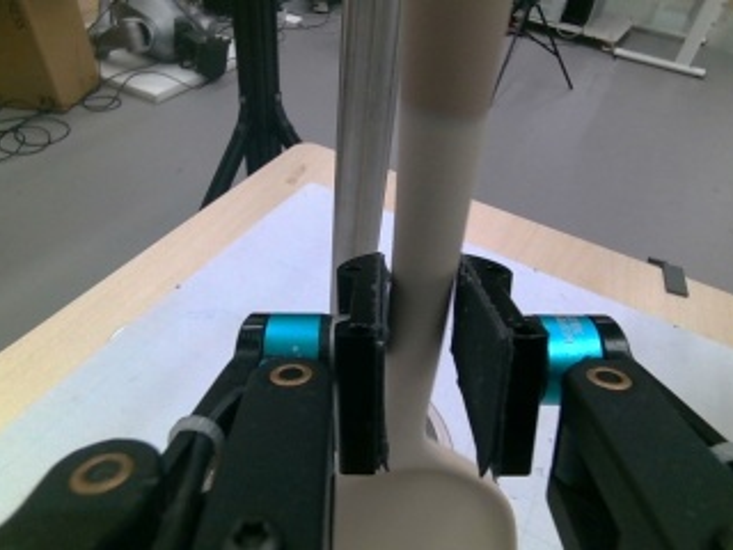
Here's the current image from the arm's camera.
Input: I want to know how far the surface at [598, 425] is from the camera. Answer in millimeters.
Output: 60 mm
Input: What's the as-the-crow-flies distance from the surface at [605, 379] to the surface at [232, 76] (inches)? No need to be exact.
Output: 93 in
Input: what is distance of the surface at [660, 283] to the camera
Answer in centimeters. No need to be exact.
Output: 50 cm
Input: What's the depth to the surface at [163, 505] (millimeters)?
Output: 54 mm
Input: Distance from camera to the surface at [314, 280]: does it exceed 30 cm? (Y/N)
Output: Y
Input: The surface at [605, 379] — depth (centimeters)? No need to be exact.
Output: 7 cm
